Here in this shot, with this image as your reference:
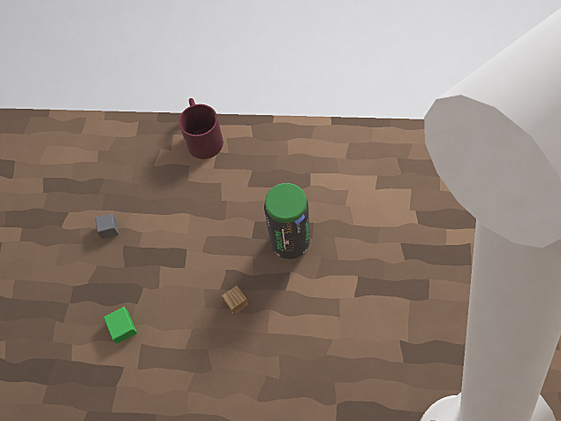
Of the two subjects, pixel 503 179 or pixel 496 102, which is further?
pixel 503 179

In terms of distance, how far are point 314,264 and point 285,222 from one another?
150 mm

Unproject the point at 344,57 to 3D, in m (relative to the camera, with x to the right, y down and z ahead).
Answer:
(0.229, -0.541, 2.199)

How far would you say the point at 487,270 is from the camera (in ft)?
1.436

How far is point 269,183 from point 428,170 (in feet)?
0.948

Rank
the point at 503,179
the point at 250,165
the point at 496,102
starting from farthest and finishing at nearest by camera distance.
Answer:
the point at 250,165, the point at 503,179, the point at 496,102

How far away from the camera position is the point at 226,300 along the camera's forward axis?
1.007 meters

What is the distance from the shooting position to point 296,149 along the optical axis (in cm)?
116.3

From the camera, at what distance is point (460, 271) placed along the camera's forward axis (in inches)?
40.81

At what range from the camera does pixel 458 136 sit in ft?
1.098

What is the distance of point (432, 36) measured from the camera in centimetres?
222.0

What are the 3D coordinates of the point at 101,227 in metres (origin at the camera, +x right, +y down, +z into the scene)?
(-0.311, 0.030, 1.078)

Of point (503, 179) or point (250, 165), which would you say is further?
point (250, 165)

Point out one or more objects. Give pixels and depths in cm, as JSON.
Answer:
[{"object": "mug", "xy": [199, 125], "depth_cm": 117.9}, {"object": "block", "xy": [120, 325], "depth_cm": 100.2}, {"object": "jar", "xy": [287, 220], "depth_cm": 93.2}, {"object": "cube", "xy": [107, 225], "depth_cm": 107.9}]

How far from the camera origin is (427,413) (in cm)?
90.8

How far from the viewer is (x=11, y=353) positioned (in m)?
1.017

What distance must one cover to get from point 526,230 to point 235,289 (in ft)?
2.358

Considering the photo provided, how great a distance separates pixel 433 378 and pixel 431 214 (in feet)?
0.920
